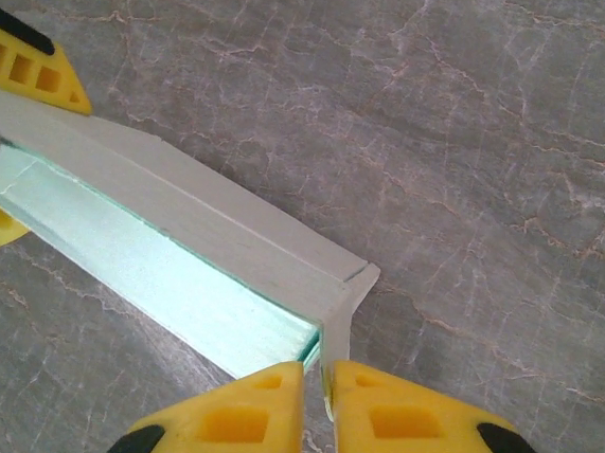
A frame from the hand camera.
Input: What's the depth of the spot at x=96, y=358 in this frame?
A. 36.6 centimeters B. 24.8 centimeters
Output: B
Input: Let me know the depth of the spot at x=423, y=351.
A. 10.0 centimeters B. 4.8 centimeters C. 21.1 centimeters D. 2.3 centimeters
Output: C
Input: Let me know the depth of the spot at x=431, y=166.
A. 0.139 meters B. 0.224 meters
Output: B
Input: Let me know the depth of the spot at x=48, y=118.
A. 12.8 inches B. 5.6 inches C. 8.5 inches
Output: B
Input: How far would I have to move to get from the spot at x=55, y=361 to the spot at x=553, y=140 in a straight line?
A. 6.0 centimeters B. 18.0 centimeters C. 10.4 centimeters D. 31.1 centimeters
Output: D
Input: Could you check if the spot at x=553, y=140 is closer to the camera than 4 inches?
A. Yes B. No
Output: B
